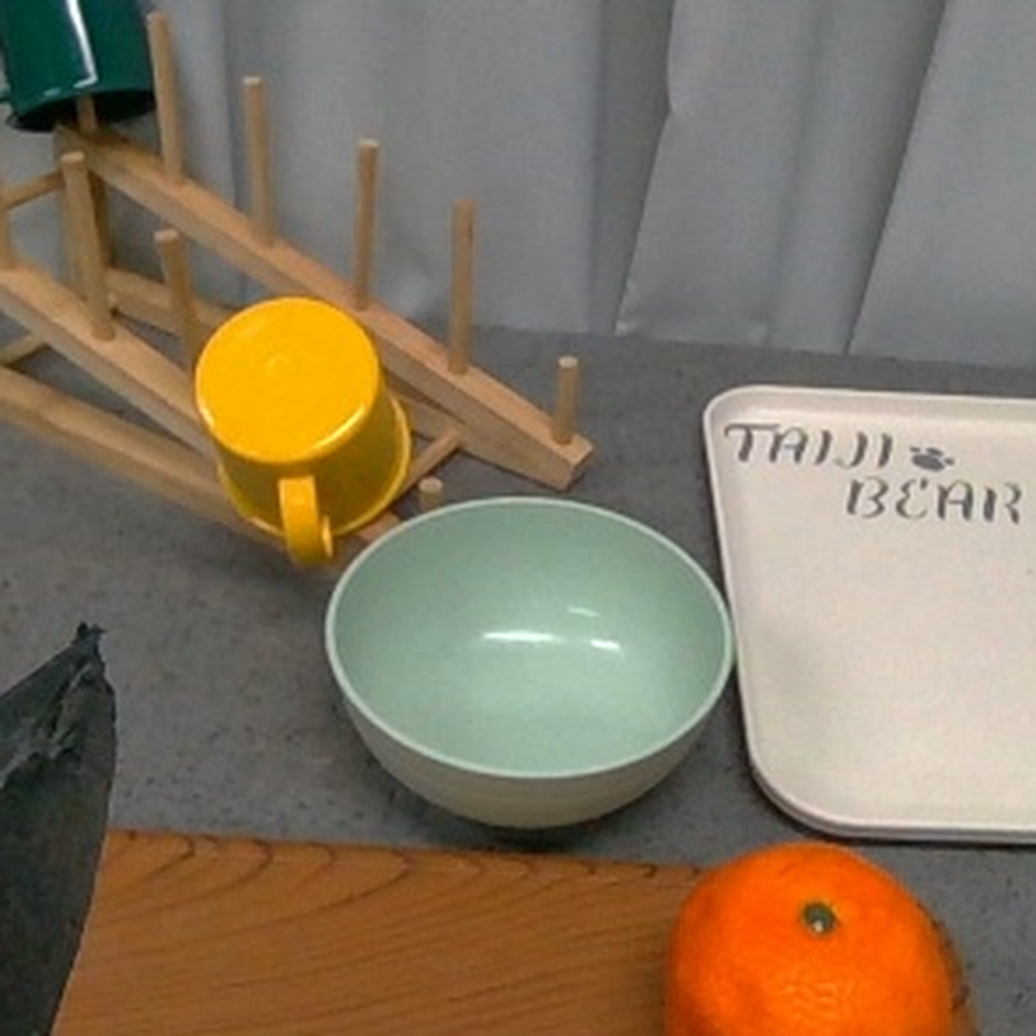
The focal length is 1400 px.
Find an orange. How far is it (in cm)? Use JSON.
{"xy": [810, 999], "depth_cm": 33.2}
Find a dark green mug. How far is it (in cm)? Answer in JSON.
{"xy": [64, 36], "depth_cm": 65.1}
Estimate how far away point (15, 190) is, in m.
0.64
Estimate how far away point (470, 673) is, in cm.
50.9
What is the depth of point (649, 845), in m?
0.46
